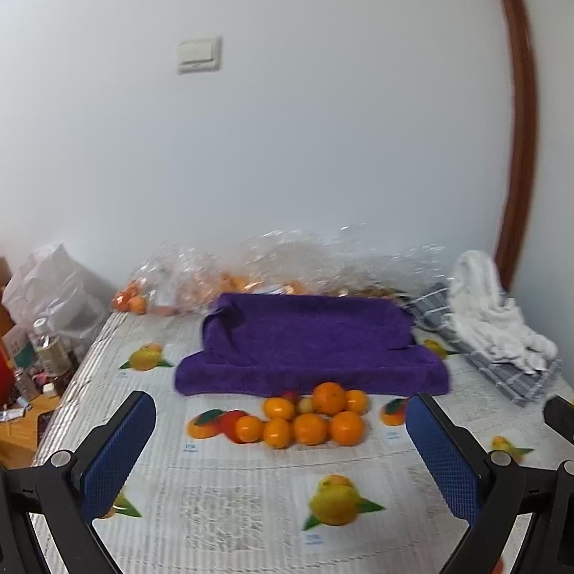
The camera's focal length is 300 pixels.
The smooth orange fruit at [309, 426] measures 0.038 metres across.
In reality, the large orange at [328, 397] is 0.042 metres wide.
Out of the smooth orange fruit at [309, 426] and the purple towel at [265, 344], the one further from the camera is the purple towel.
